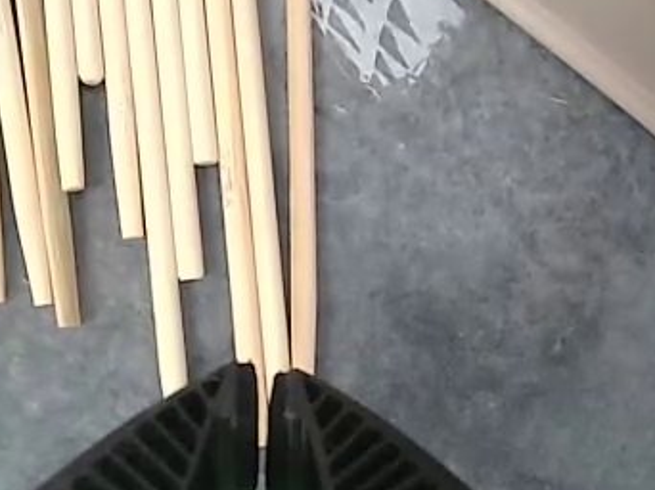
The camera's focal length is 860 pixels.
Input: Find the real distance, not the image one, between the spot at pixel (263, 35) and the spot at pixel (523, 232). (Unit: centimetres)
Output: 7.3cm
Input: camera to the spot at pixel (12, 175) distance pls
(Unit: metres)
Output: 0.180m
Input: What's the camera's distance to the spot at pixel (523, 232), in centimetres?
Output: 19.5cm
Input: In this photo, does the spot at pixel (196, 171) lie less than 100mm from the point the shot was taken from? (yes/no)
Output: No
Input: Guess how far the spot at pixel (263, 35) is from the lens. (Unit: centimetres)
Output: 19.4cm
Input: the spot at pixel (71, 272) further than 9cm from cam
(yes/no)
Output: Yes
